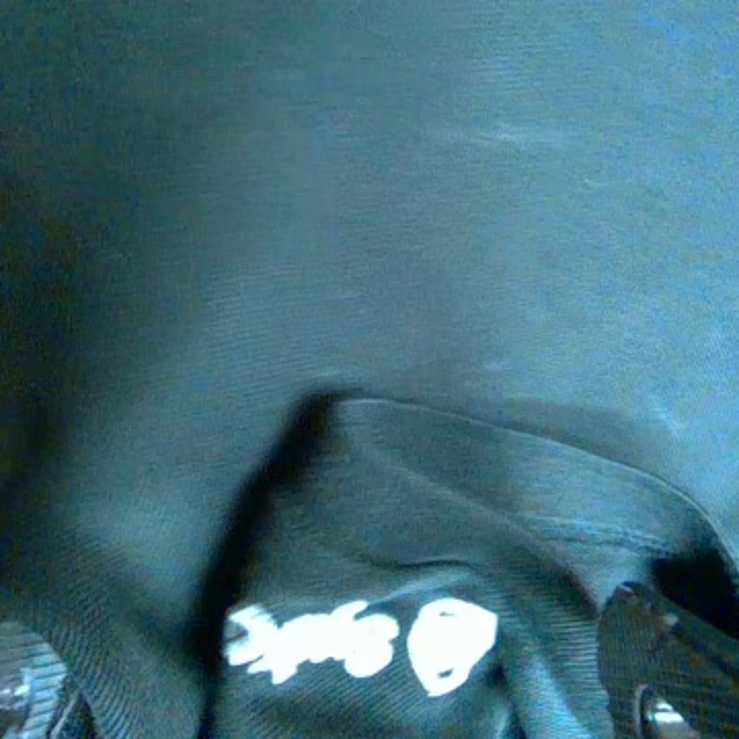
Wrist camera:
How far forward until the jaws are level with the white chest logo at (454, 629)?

1.2 cm.

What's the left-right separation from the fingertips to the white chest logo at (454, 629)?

2.0 cm to the right.

